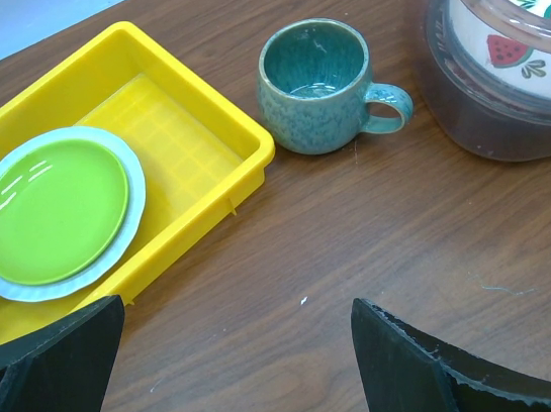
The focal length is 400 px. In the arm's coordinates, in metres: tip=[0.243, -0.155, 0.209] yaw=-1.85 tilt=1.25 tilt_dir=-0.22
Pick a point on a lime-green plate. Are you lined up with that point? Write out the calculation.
Lime-green plate: at (54, 211)
Spot straight below the gripper: (283, 364)
Gap right in the image ≈ -0.213 m
Gap up in the image ≈ 0.140 m
Image right, in the arm's axes = (cos(yaw), sin(yaw)) = (cos(-1.85), sin(-1.85)) = (-0.276, -0.961)
Image up, in the arm's axes = (-sin(yaw), cos(yaw)) = (0.961, -0.276)
Move = gap right × image right + gap up × image up = -0.213 × (-0.276, -0.961) + 0.140 × (0.961, -0.276) = (0.193, 0.166) m
New position = tip + move = (0.243, -0.155) + (0.193, 0.166) = (0.436, 0.011) m
Distance to move = √(0.193² + 0.166²) = 0.255 m
Lined up (within 0.02 m)? 0.255 ≥ 0.02, so no
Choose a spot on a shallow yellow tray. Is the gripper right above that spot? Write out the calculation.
Shallow yellow tray: at (204, 153)
Spot straight below the gripper: (283, 364)
Gap right in the image ≈ -0.075 m
Gap up in the image ≈ 0.211 m
Image right, in the arm's axes = (cos(yaw), sin(yaw)) = (cos(-1.85), sin(-1.85)) = (-0.276, -0.961)
Image up, in the arm's axes = (-sin(yaw), cos(yaw)) = (0.961, -0.276)
Move = gap right × image right + gap up × image up = -0.075 × (-0.276, -0.961) + 0.211 × (0.961, -0.276) = (0.223, 0.014) m
New position = tip + move = (0.243, -0.155) + (0.223, 0.014) = (0.466, -0.141) m
Distance to move = √(0.223² + 0.014²) = 0.223 m
Lined up (within 0.02 m)? 0.223 ≥ 0.02, so no
